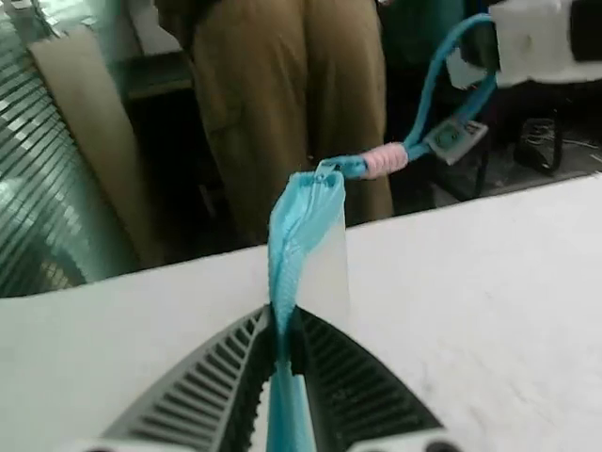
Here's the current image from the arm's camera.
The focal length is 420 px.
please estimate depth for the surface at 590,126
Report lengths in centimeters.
214.6

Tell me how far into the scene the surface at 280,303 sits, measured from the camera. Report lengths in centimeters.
14.3

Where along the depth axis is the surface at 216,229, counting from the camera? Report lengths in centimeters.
222.7

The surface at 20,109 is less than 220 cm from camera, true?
Yes.

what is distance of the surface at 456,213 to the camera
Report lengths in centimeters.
63.4

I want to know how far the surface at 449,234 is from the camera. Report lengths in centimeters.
59.7

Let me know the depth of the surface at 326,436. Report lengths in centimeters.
8.9

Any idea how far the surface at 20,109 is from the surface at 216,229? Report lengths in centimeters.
129.4

